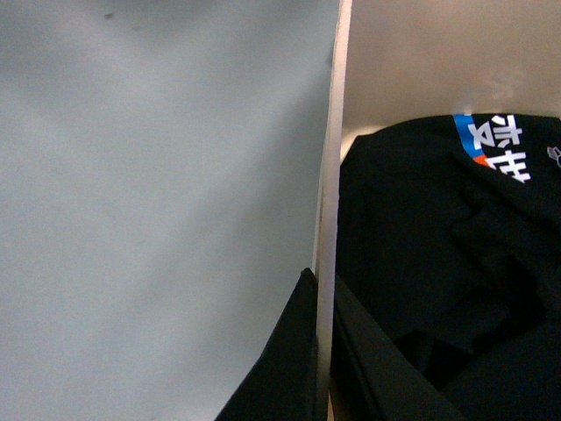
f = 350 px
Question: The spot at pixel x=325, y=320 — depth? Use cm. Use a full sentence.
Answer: The estimated depth of the spot at pixel x=325, y=320 from the camera is 7.5 cm.

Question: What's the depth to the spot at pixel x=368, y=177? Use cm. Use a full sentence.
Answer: The estimated depth of the spot at pixel x=368, y=177 from the camera is 26.5 cm.

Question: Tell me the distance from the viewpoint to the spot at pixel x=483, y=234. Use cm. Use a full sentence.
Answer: From the lens, the spot at pixel x=483, y=234 is about 24.7 cm away.

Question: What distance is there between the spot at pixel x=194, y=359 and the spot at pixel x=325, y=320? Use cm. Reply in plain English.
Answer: Straight-line distance, the spot at pixel x=194, y=359 to the spot at pixel x=325, y=320: 28.0 cm.

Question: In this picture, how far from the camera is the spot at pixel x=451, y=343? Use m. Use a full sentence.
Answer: The z-distance from the camera to the spot at pixel x=451, y=343 is 0.226 m.

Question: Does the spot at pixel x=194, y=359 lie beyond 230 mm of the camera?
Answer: yes

